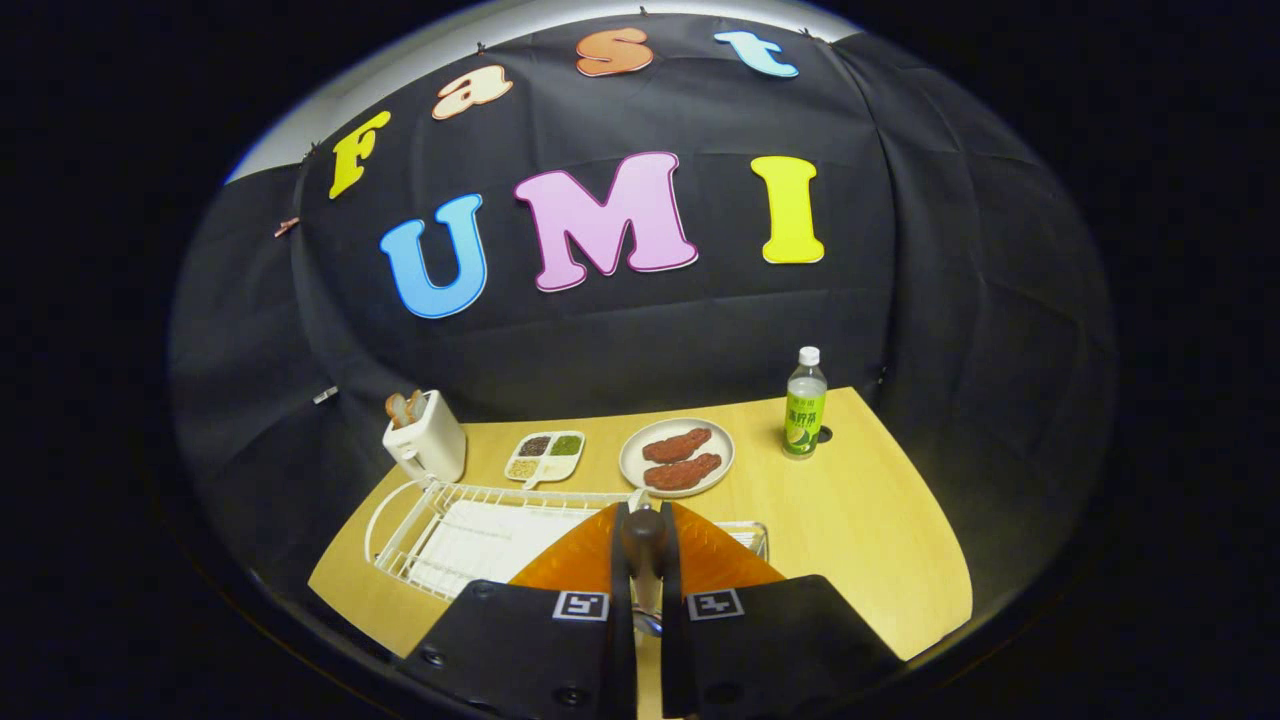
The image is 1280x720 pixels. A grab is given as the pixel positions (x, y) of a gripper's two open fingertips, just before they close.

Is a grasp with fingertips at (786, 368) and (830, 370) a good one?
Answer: Yes

